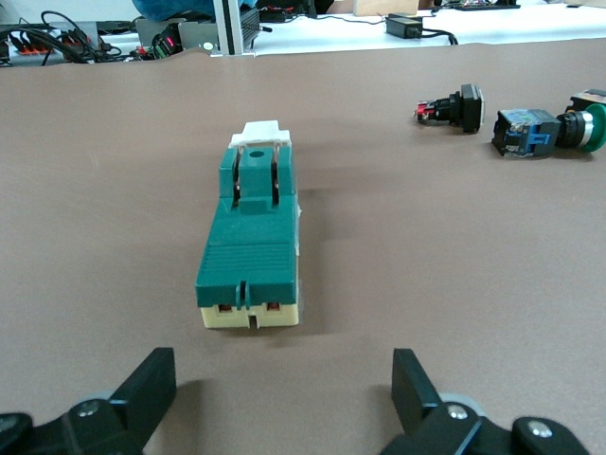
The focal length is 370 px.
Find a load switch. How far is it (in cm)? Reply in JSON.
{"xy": [251, 240], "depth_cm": 17.8}
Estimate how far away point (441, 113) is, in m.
0.37
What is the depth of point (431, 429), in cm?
9.7
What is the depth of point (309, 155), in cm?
32.4
